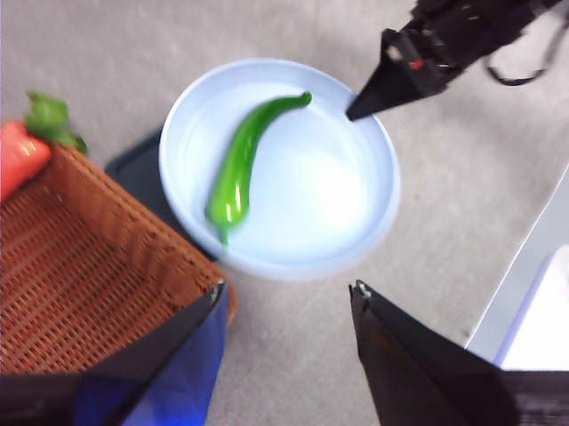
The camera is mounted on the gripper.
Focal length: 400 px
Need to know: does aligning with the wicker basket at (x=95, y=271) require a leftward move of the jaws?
yes

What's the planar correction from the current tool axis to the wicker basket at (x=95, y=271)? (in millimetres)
left: 180 millimetres / down: 109 millimetres

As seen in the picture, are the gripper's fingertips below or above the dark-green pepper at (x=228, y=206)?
below

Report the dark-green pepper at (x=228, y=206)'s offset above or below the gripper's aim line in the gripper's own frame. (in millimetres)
down: 26 millimetres

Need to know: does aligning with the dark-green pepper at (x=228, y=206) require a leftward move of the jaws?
yes

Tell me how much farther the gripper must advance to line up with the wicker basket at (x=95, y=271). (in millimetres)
~217 millimetres

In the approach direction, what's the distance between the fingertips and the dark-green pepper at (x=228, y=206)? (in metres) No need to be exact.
~0.16 metres

